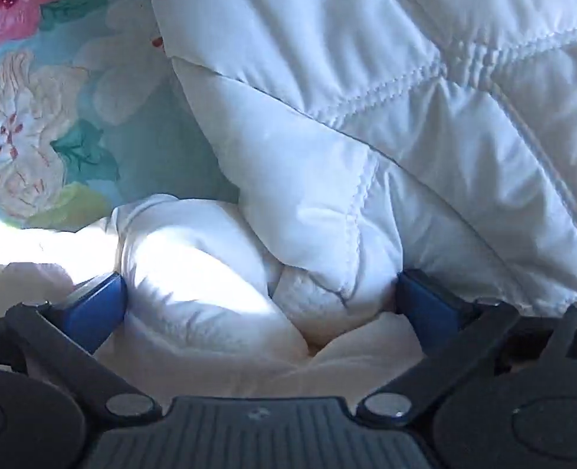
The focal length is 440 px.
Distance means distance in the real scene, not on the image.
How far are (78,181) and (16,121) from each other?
0.085m

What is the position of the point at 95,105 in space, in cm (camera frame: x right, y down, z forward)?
(-11.3, -7.4, 23.5)

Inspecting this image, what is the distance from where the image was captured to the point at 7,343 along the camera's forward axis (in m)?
0.079

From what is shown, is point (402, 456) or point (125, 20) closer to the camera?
point (402, 456)

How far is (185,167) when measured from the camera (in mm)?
210

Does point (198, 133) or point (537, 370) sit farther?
point (198, 133)

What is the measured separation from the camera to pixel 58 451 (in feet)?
0.166

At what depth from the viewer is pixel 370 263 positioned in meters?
0.134

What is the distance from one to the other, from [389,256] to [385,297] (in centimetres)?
1.3

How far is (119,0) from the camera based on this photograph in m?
0.268

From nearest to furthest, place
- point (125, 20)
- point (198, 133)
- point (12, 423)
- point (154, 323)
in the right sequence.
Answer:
point (12, 423)
point (154, 323)
point (198, 133)
point (125, 20)

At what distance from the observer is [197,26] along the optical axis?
13.8 centimetres

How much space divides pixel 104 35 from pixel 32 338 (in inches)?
9.74

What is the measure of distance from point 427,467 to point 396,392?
17mm

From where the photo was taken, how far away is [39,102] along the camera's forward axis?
0.248 meters

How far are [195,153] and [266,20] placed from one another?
0.092 m

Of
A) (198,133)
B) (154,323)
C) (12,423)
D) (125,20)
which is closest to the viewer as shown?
(12,423)

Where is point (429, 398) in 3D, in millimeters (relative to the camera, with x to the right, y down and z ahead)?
(23, 27, 66)

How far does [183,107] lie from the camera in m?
0.222

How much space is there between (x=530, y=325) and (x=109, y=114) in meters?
0.229

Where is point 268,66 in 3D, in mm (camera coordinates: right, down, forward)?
(-6, -53, 134)

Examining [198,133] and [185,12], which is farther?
[198,133]

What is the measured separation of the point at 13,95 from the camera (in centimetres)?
25.7
